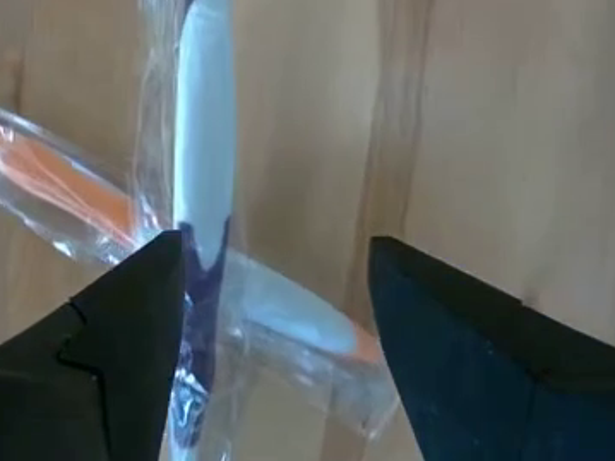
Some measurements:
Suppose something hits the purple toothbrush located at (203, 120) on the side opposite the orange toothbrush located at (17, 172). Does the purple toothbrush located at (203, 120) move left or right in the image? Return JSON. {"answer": "left"}
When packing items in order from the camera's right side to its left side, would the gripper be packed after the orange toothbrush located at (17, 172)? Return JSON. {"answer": "no"}
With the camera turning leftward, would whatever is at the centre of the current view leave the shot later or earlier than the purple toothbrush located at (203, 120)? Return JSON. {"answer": "earlier"}
